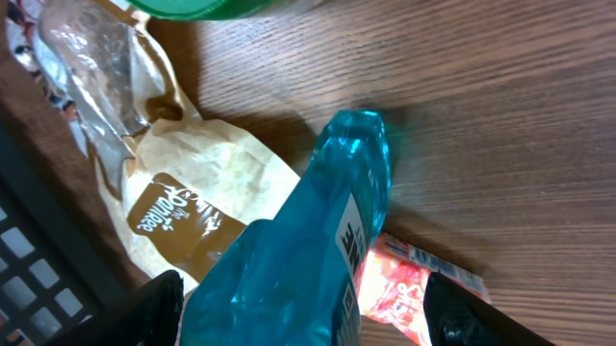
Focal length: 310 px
**Camera distance of the spot at [519, 21], in mm? Digits only.**
128

**Who's farther from the camera here, the spot at [229, 210] or the spot at [477, 27]?**
spot at [229, 210]

**Which one is less deep in the scene, the spot at [433, 243] or the spot at [562, 138]?**
spot at [562, 138]

**From the spot at [229, 210], how far is the spot at [433, 243], in mm? Digits only.**
123

**Could you tell me how far apart the spot at [519, 21] and the spot at [477, 27] really are, in mm? Digits only.**
15

**Could you estimate how far the spot at [489, 127] is from the camera, in mm? Digits only.**
150

